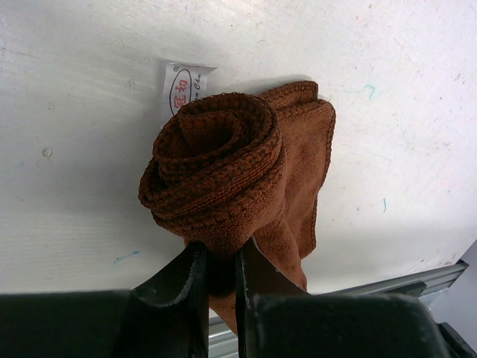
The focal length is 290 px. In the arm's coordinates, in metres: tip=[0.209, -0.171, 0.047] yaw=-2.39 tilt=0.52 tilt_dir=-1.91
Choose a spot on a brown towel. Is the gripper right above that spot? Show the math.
Brown towel: pixel (237, 168)
Going straight down, the gripper lands at: (199, 188)
Error right in the picture ≈ -0.005 m (measured parallel to the ground, though from here the point appears right of the landing spot)
Error up in the picture ≈ 0.050 m
Picture right, in the arm's axes = (cos(yaw), sin(yaw)) = (cos(-2.39), sin(-2.39)) = (-0.731, -0.683)
Picture up, in the arm's axes = (-sin(yaw), cos(yaw)) = (0.683, -0.731)
Move = error right × picture right + error up × picture up = -0.005 × (-0.731, -0.683) + 0.050 × (0.683, -0.731) = (0.038, -0.033) m
New position = tip + move = (0.209, -0.171) + (0.038, -0.033) = (0.247, -0.204) m
Length of the move = √(0.038² + (-0.033)²) = 0.050 m
Lined up (within 0.02 m)? 0.050 ≥ 0.02, so no
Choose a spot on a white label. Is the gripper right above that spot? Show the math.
White label: pixel (184, 81)
Going straight down, the gripper lands at: (199, 188)
Error right in the picture ≈ -0.004 m
Error up in the picture ≈ 0.065 m
Picture right, in the arm's axes = (cos(yaw), sin(yaw)) = (cos(-2.39), sin(-2.39)) = (-0.731, -0.683)
Picture up, in the arm's axes = (-sin(yaw), cos(yaw)) = (0.683, -0.731)
Move = error right × picture right + error up × picture up = -0.004 × (-0.731, -0.683) + 0.065 × (0.683, -0.731) = (0.047, -0.045) m
New position = tip + move = (0.209, -0.171) + (0.047, -0.045) = (0.256, -0.216) m
Length of the move = √(0.047² + (-0.045)²) = 0.065 m
Lined up (within 0.02 m)? 0.065 ≥ 0.02, so no
